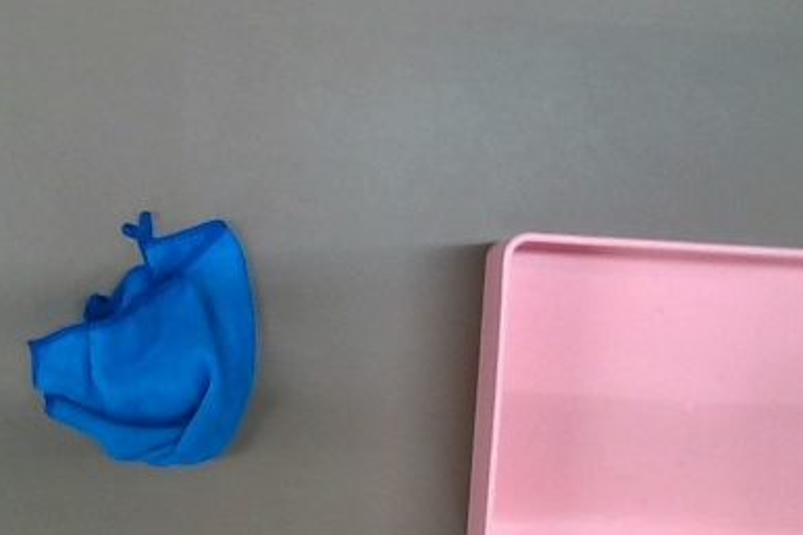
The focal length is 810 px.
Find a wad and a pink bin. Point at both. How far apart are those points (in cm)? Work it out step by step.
Wad: pixel (157, 350), depth ≈ 51.8 cm
Pink bin: pixel (481, 467), depth ≈ 51.9 cm
Difference across the image ≈ 22.2 cm
Depth difference = 51.9 - 51.8 = 0.1 cm
Straight-line distance = √(difference across the image² + depth difference²) = √(22.2² + 0.1²) = 22.2 cm
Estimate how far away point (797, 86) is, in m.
0.549
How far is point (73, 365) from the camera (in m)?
0.516
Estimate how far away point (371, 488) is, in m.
0.572
